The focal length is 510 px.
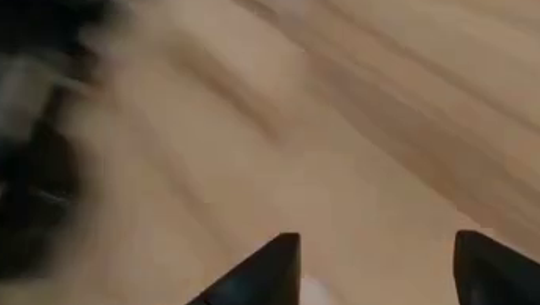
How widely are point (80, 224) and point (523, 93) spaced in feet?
1.468

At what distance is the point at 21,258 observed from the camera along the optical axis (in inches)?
21.70

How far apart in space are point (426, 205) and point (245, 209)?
141 mm

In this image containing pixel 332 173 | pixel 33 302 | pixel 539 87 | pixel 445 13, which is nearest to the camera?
pixel 539 87

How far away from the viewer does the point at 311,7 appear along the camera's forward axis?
0.344 m

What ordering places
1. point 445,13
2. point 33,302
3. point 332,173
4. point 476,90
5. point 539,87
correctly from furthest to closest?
point 33,302, point 332,173, point 445,13, point 476,90, point 539,87

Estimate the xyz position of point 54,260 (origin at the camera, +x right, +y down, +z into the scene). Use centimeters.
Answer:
(-22.5, 11.4, 56.3)

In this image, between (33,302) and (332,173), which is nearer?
(332,173)

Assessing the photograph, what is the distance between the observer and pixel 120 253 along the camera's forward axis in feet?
1.520

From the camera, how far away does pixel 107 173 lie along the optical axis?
0.515 metres

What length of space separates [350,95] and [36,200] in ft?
1.250

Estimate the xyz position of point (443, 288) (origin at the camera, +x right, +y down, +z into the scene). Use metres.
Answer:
(0.082, 0.064, 0.231)

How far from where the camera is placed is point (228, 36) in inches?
16.16

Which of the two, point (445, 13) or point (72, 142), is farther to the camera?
point (72, 142)

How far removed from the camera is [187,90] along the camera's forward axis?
1.442 ft

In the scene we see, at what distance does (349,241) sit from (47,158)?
0.393m

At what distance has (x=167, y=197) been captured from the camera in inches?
16.82

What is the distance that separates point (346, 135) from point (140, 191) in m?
0.231

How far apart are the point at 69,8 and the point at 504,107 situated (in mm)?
467

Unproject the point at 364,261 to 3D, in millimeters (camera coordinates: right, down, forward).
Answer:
(51, 59, 268)

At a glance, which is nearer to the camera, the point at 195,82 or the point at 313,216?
the point at 313,216

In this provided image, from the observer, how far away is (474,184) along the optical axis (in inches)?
9.06

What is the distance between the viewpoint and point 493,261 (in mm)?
84
